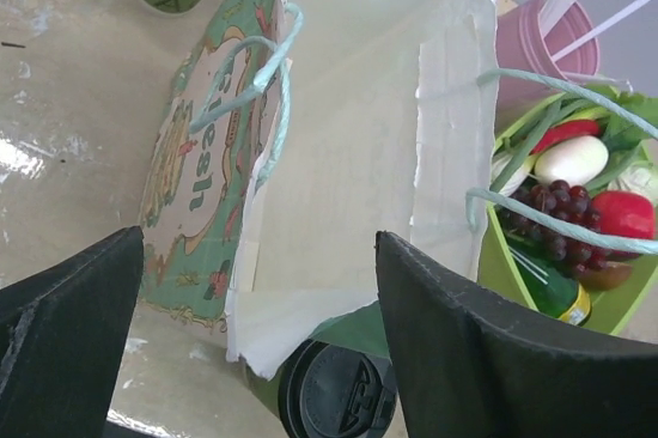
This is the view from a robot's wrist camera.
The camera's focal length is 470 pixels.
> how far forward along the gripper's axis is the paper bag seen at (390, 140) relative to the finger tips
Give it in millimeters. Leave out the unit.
120
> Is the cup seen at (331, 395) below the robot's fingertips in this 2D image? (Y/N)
Y
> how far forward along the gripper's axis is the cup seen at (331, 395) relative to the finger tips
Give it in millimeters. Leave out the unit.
15
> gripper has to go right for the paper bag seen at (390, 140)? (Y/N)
Y
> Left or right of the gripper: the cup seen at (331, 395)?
right
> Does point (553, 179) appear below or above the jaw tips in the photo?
above
